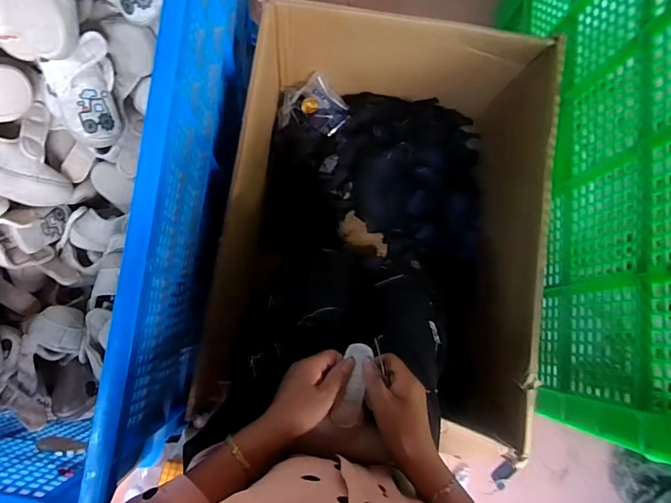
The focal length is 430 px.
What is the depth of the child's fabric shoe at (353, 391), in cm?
48.9
